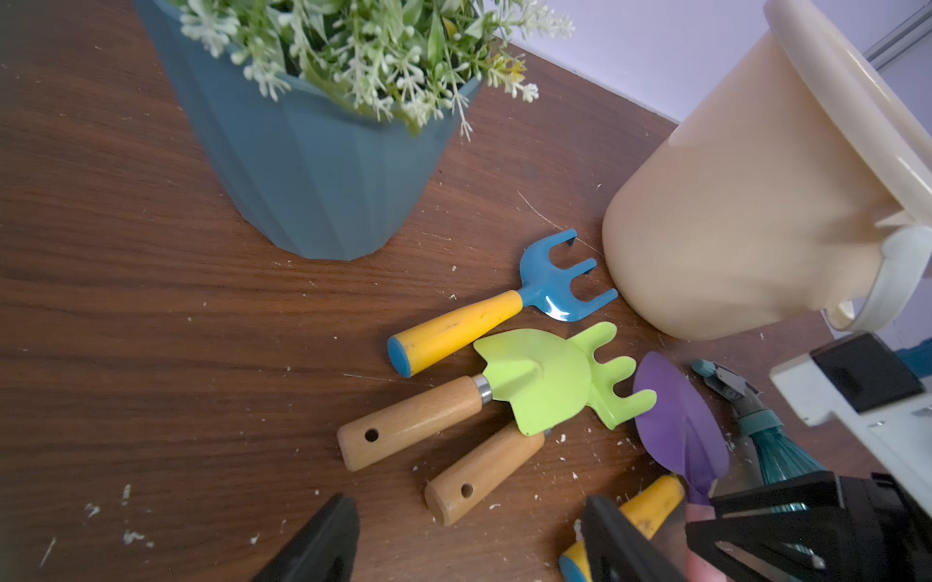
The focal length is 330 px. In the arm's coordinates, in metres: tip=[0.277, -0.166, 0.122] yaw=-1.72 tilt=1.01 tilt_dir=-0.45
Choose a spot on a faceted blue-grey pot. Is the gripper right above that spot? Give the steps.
Faceted blue-grey pot: pixel (312, 166)
Where the gripper would land: (385, 496)
Offset right in the image ≈ -0.062 m
Offset up in the image ≈ 0.110 m
Image right, in the arm's axes = (cos(yaw), sin(yaw)) = (cos(-1.72), sin(-1.72)) = (-0.149, -0.989)
Image up, in the arm's axes = (-sin(yaw), cos(yaw)) = (0.989, -0.149)
Move = offset right * image right + offset up * image up = -0.062 * (-0.149, -0.989) + 0.110 * (0.989, -0.149) = (0.118, 0.045) m
Target = tip + move = (0.277, -0.166) + (0.118, 0.045) = (0.395, -0.121) m
Length of the move = sqrt(0.118^2 + 0.045^2) = 0.126 m
Lined up (within 0.02 m)? 0.126 >= 0.02, so no
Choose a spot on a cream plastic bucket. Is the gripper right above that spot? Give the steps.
Cream plastic bucket: pixel (746, 211)
Where the gripper would land: (385, 496)
Offset right in the image ≈ 0.193 m
Offset up in the image ≈ 0.155 m
Image right, in the arm's axes = (cos(yaw), sin(yaw)) = (cos(-1.72), sin(-1.72)) = (-0.149, -0.989)
Image up, in the arm's axes = (-sin(yaw), cos(yaw)) = (0.989, -0.149)
Move = offset right * image right + offset up * image up = 0.193 * (-0.149, -0.989) + 0.155 * (0.989, -0.149) = (0.125, -0.214) m
Target = tip + move = (0.277, -0.166) + (0.125, -0.214) = (0.402, -0.380) m
Length of the move = sqrt(0.125^2 + (-0.214)^2) = 0.248 m
Lined up (within 0.02 m)? 0.248 >= 0.02, so no
